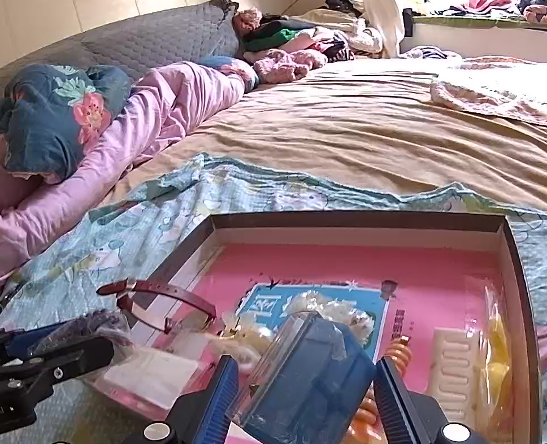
As seen in the photo, which lies farther from the camera: the surface at (83, 143) or the surface at (381, 56)?
The surface at (381, 56).
Looking at this photo, is the surface at (85, 91) farther from the camera than the surface at (303, 108)? Yes or no?
No.
Guess how far the surface at (517, 56) is from the lens. Give it in cm.
188.0 centimeters.
how about the surface at (35, 282), is it farther than 20 centimeters from the camera
Yes or no?
Yes.
Depth estimate for the surface at (442, 133), please. Give it in cm.
54.0 centimeters.
Measure how far the surface at (381, 56) and the surface at (517, 56) are from each other. Give it in cm.
105.5 centimeters.
